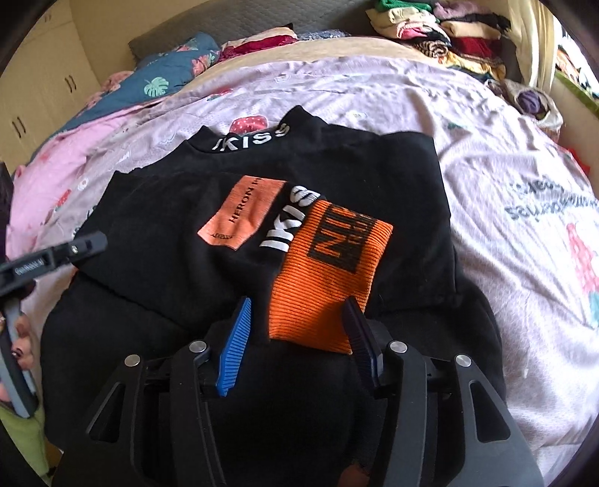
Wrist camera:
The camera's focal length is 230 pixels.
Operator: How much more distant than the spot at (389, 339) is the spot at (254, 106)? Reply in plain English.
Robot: The extra depth of the spot at (254, 106) over the spot at (389, 339) is 23.6cm.
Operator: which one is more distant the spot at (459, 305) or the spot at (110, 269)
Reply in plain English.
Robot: As for the spot at (459, 305) and the spot at (110, 269), the farther away is the spot at (110, 269).
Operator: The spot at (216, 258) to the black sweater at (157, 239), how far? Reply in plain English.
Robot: From the spot at (216, 258) to the black sweater at (157, 239) it is 6.3cm.
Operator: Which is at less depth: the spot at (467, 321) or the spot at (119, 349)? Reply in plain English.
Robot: Of the spot at (467, 321) and the spot at (119, 349), nearest the camera position is the spot at (467, 321).
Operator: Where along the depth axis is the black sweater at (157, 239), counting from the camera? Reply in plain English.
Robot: Seen from the camera, the black sweater at (157, 239) lies at a depth of 15.6cm.
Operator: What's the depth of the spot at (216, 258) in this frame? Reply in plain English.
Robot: The depth of the spot at (216, 258) is 13.8cm.
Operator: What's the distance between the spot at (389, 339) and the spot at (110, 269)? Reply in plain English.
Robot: Measured in 3D, the distance from the spot at (389, 339) to the spot at (110, 269) is 20.8cm.
